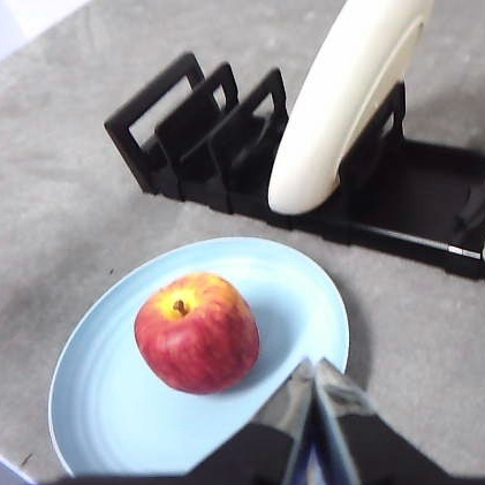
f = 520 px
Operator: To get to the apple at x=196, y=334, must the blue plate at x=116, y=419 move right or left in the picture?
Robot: right
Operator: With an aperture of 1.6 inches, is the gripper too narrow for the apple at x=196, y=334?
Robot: yes
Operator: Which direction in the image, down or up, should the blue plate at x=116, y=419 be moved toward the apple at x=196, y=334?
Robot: up
